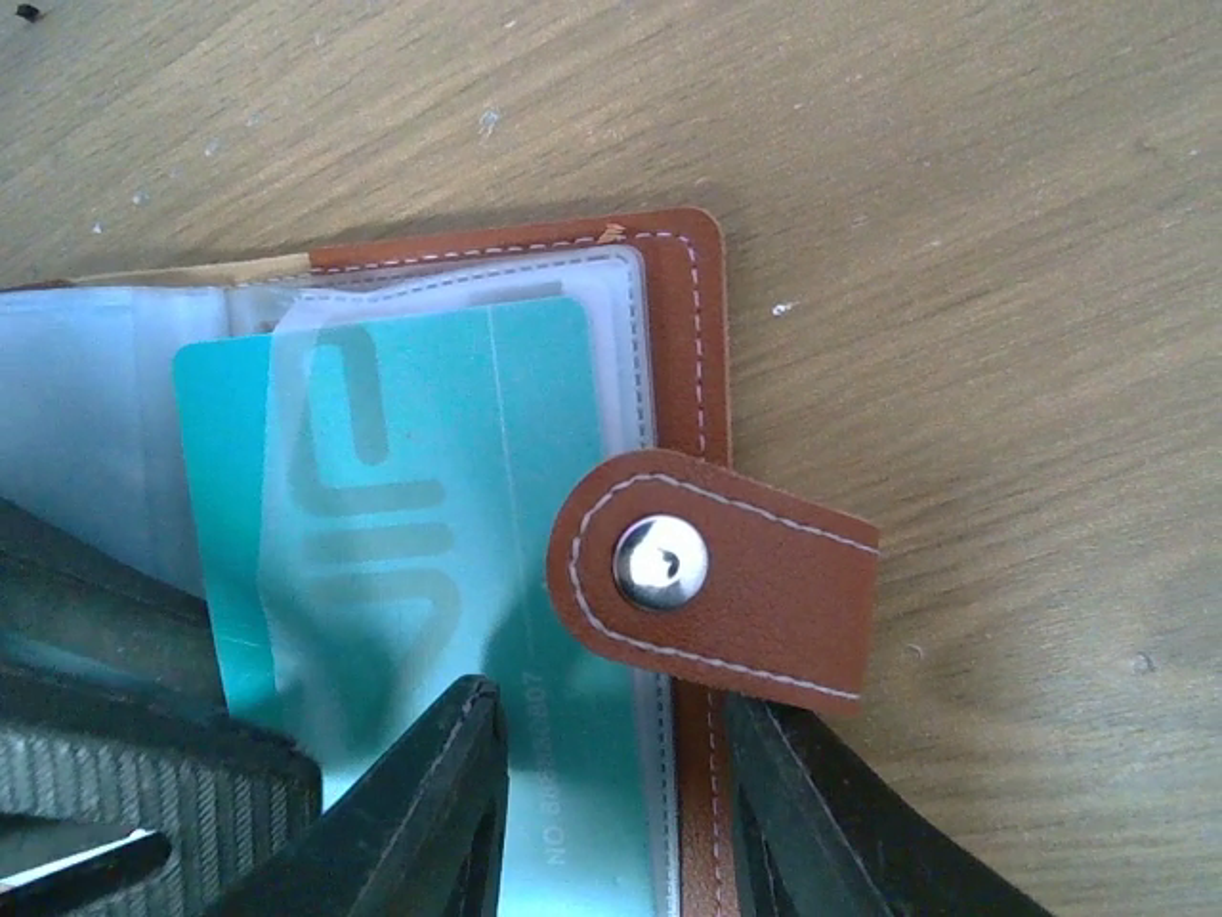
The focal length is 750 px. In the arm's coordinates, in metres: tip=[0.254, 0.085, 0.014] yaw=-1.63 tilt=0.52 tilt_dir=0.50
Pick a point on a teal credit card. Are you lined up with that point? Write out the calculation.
Teal credit card: pixel (384, 469)
Going straight down, the gripper lands at: (617, 718)
Offset right in the picture ≈ -0.028 m
Offset up in the picture ≈ 0.032 m
Picture right, in the arm's axes = (cos(yaw), sin(yaw)) = (cos(-1.63), sin(-1.63)) = (-0.059, -0.998)
Picture up, in the arm's axes = (-sin(yaw), cos(yaw)) = (0.998, -0.059)
Move = offset right * picture right + offset up * picture up = -0.028 * (-0.059, -0.998) + 0.032 * (0.998, -0.059) = (0.034, 0.026) m
Goal = tip + move = (0.254, 0.085) + (0.034, 0.026) = (0.288, 0.111) m
Distance to move = sqrt(0.034^2 + 0.026^2) = 0.043 m
Lined up (within 0.02 m)? 0.043 >= 0.02, so no
